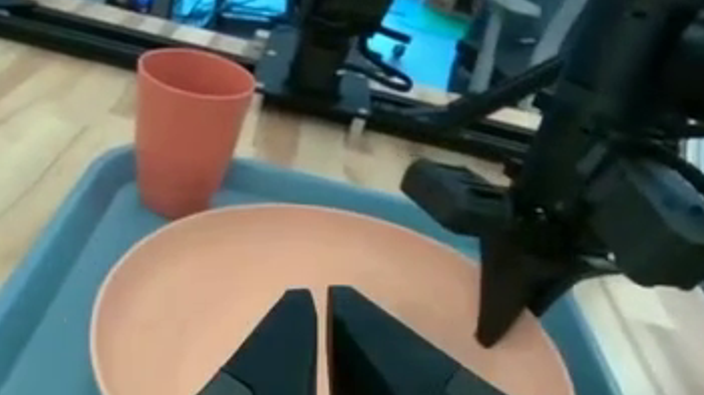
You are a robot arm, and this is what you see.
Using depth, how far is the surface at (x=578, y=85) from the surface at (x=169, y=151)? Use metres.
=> roughly 0.247 m
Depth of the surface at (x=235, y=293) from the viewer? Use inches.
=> roughly 15.7 in
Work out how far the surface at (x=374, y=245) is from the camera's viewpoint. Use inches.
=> roughly 17.9 in
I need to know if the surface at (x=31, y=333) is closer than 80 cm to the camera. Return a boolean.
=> true
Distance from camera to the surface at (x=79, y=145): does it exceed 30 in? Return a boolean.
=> false
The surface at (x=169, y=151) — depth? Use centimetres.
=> roughly 42.1 cm
